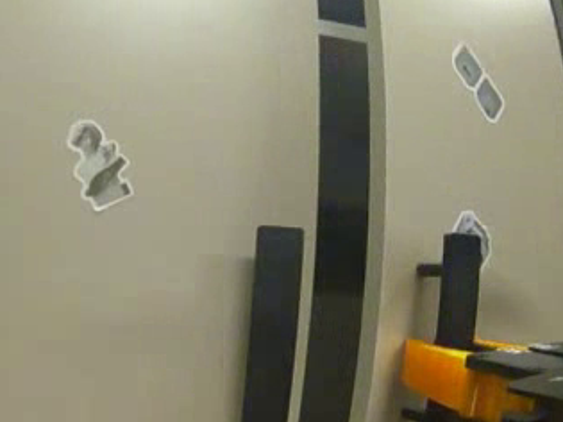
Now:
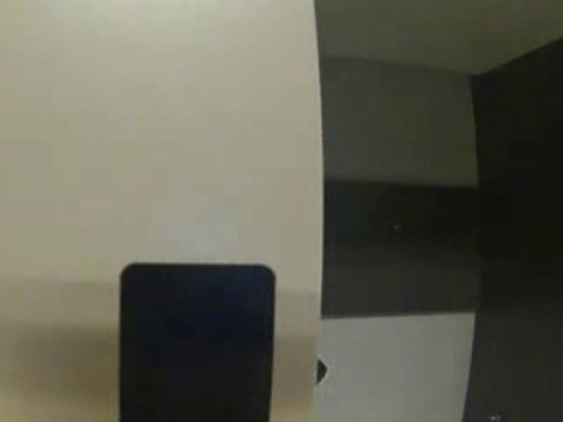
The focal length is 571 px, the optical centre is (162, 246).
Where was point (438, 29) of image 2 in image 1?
hidden
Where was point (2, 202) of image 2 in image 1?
[202, 207]
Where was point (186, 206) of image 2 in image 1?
[269, 213]
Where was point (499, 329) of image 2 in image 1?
hidden
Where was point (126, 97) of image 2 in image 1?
[249, 171]
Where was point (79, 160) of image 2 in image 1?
[232, 193]
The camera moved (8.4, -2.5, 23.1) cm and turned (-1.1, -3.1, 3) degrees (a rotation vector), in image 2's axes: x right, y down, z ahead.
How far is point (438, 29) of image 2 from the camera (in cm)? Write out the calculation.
Match in image 1: hidden, so can't triangulate
Depth ≈ 33.6 cm
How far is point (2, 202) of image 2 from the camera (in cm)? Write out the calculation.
Match in image 1: (202, 207)
Lens distortion: too large to triangulate
Depth ≈ 13.8 cm
